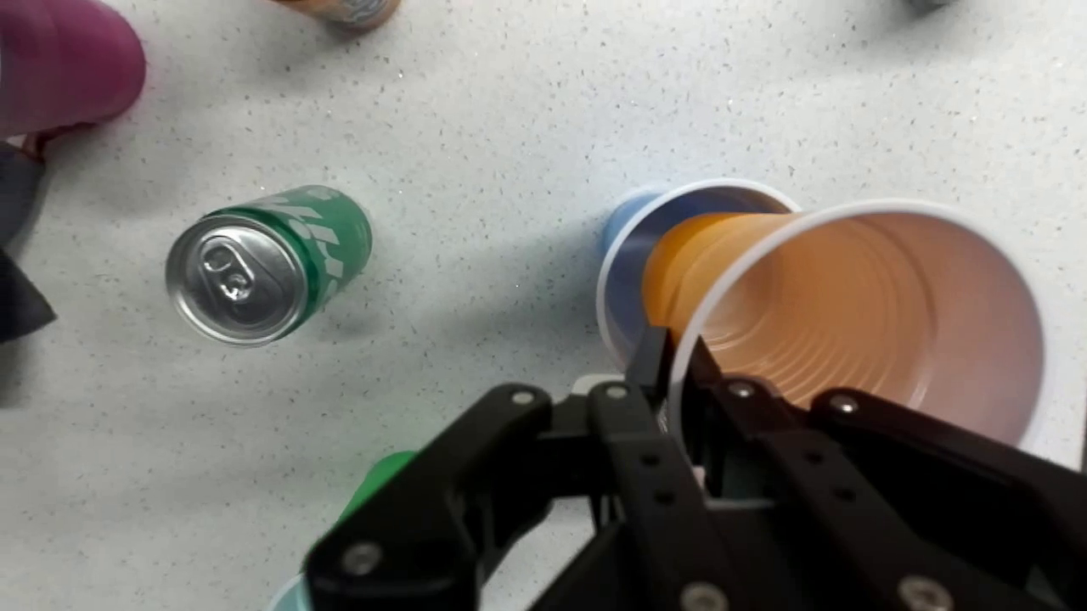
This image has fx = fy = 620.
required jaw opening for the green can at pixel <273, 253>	2 inches
